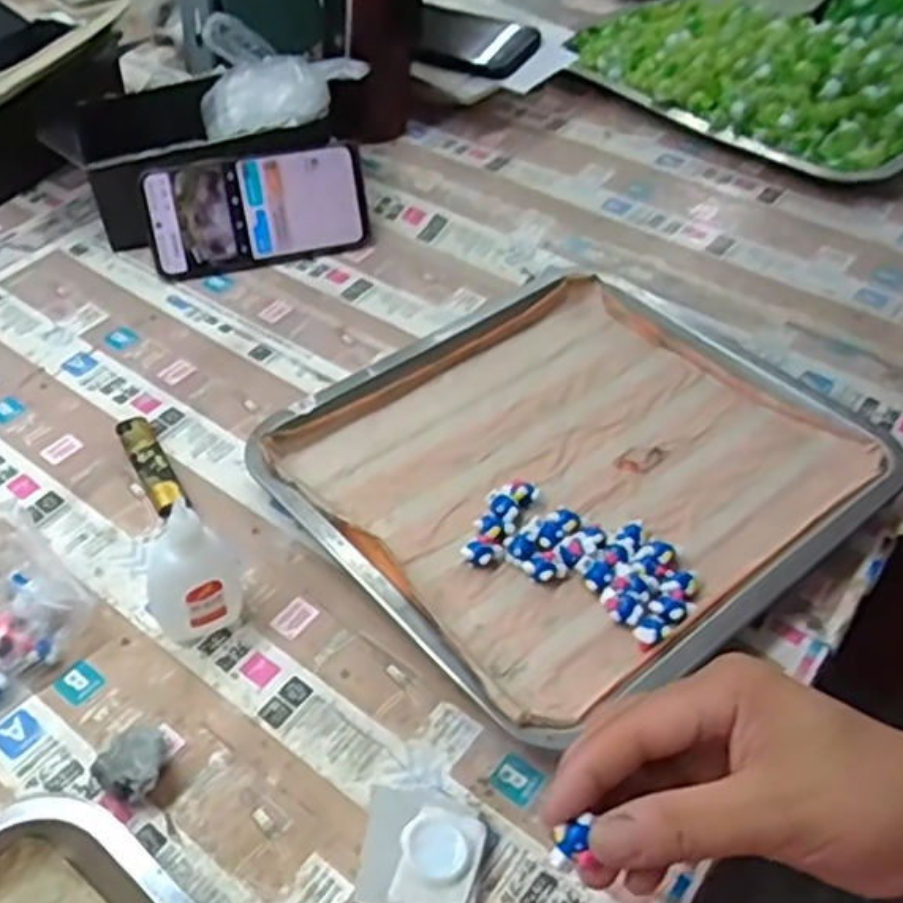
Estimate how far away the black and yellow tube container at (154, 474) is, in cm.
52.7
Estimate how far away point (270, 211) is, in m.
0.66
